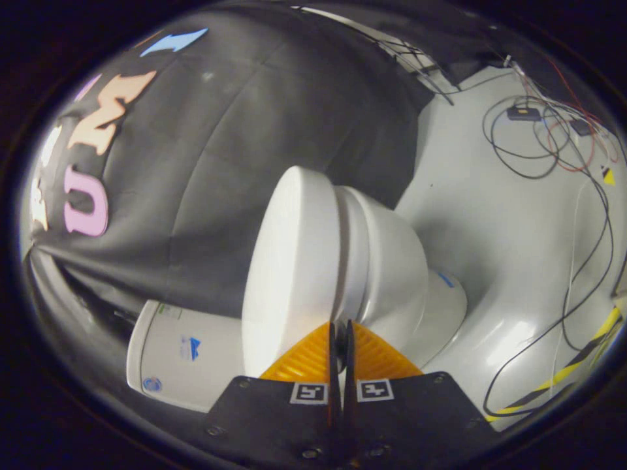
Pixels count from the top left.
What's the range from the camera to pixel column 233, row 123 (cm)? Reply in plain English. Pixel column 233, row 123 has a depth from the camera of 51.9 centimetres.
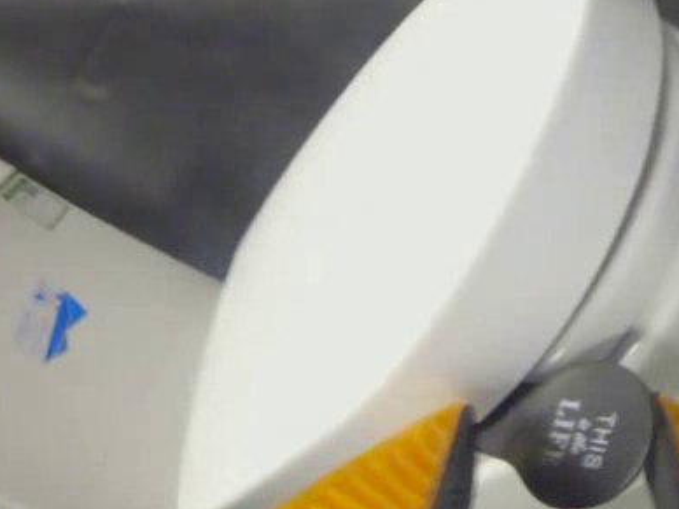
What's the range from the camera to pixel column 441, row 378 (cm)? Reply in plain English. Pixel column 441, row 378 has a depth from the camera of 13.6 centimetres.
